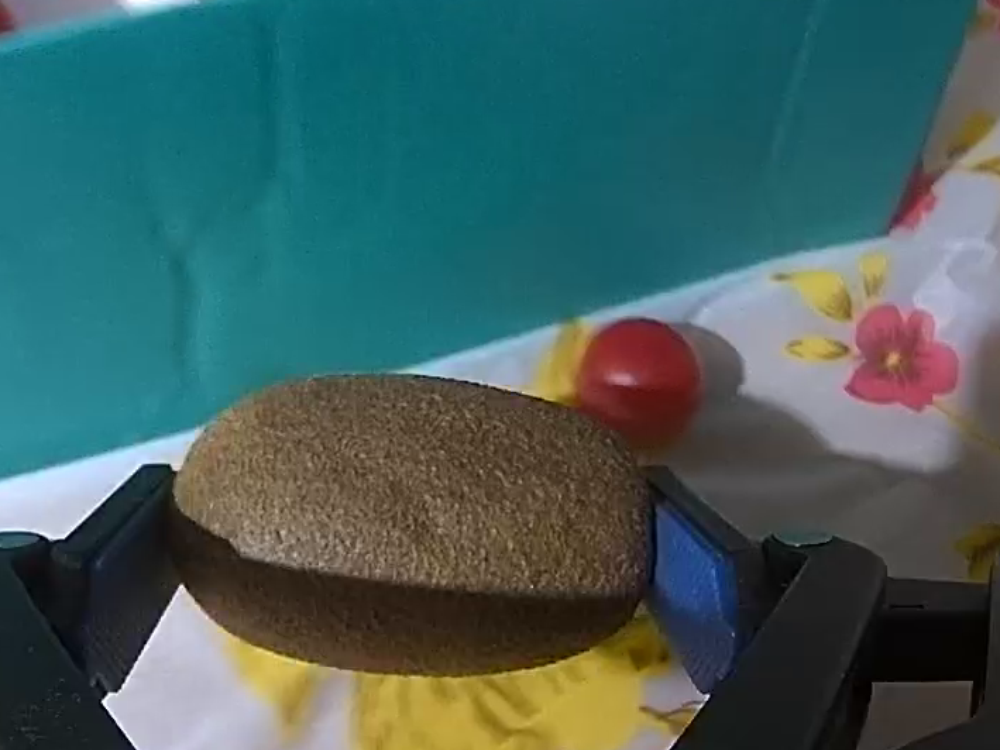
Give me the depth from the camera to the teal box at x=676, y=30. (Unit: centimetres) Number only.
17.8

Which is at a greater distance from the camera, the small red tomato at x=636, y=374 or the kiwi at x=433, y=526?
small red tomato

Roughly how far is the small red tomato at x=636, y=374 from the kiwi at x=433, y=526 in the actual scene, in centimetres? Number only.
10.6

